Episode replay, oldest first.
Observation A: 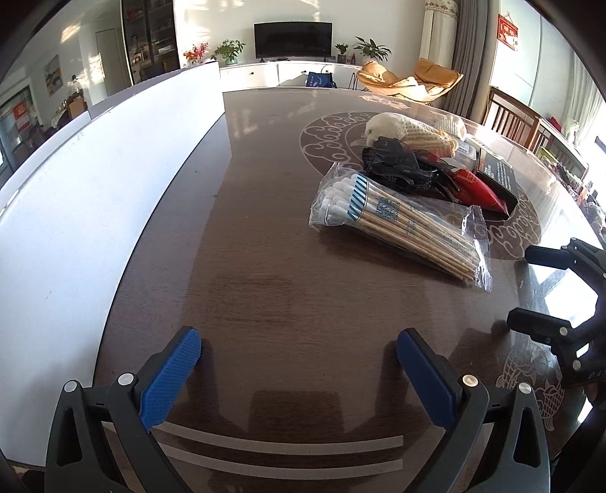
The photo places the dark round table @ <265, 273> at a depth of 13.4 centimetres.
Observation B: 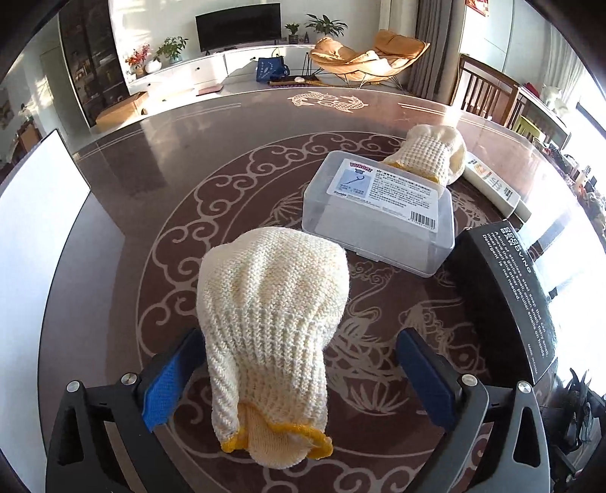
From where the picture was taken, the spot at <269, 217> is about 15.6 centimetres away.
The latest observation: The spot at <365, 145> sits 20.8 centimetres from the camera.
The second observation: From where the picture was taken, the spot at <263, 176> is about 17.9 centimetres away.
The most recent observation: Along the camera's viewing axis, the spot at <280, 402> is 7.1 centimetres out.
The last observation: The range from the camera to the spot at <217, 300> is 7.7 centimetres.
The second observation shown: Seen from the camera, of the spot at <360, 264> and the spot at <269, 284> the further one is the spot at <360, 264>.
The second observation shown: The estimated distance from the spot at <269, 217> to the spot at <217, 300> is 9.0 centimetres.
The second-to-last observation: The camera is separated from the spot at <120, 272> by 12.8 centimetres.
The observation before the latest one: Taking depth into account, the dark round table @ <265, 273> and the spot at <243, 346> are 4.5 centimetres apart.
